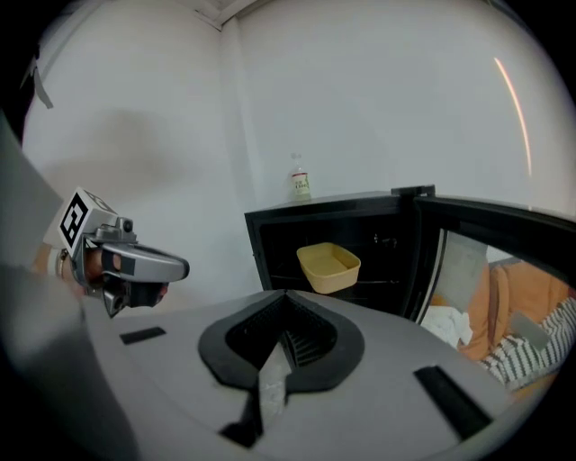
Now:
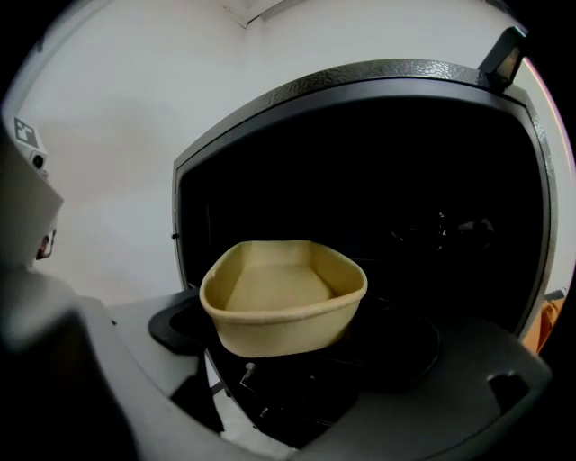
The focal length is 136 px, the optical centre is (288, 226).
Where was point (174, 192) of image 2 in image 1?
[252, 233]
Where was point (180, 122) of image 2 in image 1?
[190, 152]
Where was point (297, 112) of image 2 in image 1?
[329, 218]
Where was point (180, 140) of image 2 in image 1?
[196, 169]
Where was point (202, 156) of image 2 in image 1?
[280, 221]
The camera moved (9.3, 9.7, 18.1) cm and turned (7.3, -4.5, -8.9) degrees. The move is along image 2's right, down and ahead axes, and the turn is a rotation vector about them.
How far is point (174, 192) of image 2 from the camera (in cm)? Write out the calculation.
Same point in image 1: (252, 233)
Lens distortion: too large to triangulate
Depth by eye ≈ 15.6 cm
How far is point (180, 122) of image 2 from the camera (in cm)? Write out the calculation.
Same point in image 1: (190, 152)
Lens distortion: too large to triangulate
Depth by eye ≈ 37.9 cm
